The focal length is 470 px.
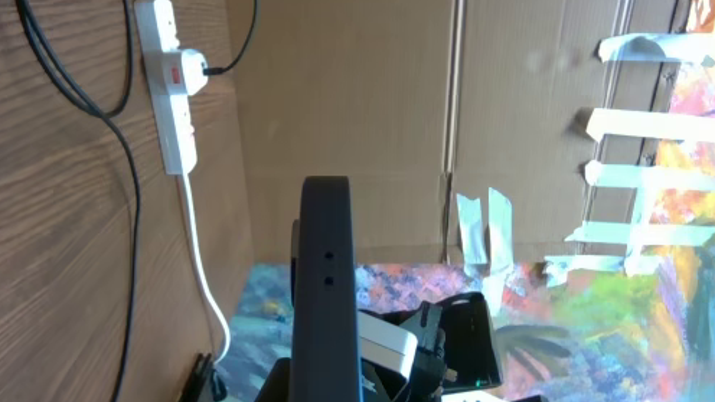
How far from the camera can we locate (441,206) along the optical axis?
3.407ft

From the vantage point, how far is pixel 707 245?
1081mm

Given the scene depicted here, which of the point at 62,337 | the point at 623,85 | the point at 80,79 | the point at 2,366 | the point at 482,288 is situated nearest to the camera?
the point at 2,366

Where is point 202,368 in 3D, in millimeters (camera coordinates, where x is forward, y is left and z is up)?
(663, 227, -244)

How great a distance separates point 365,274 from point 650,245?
0.64 meters

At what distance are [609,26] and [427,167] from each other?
424 millimetres

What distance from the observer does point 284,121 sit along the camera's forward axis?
966mm

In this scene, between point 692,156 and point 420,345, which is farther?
point 692,156

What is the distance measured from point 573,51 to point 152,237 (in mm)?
826

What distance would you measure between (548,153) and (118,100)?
0.83 metres

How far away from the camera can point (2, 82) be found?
0.31 m

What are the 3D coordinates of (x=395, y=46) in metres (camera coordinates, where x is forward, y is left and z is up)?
(0.918, -0.072, 0.296)

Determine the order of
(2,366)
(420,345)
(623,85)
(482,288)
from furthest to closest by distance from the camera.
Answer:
(482,288)
(623,85)
(2,366)
(420,345)

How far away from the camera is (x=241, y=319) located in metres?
1.14

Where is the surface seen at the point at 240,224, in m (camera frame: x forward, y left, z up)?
(0.946, 0.241, -0.048)

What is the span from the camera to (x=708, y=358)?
1.20 meters

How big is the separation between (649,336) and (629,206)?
370 mm

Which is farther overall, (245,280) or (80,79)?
(245,280)

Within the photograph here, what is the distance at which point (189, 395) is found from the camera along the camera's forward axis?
0.61 metres

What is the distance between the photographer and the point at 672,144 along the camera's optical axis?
0.99 metres

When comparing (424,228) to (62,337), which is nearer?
(62,337)

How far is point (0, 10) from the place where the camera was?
12.21 inches
